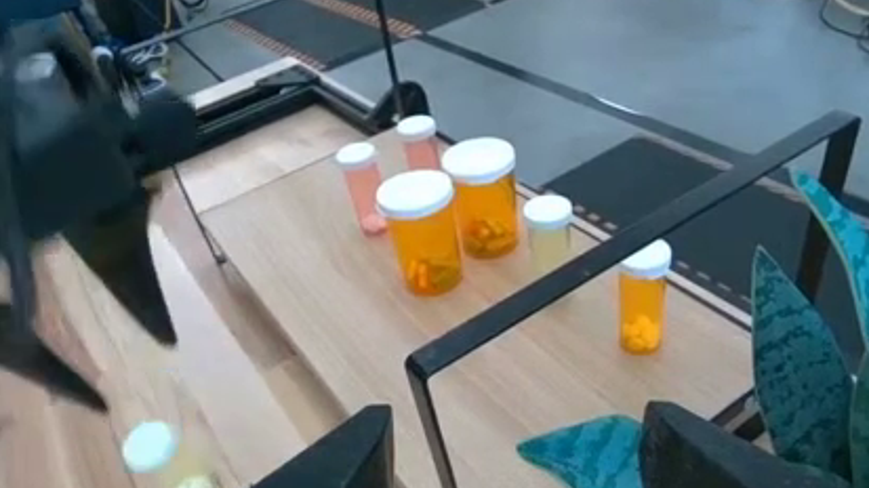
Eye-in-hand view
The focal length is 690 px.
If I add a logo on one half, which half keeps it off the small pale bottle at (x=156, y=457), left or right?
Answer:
Right
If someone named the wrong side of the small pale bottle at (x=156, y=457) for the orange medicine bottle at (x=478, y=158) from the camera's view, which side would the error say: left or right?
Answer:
Left
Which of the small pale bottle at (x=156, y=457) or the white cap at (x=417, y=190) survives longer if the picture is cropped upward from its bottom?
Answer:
The white cap
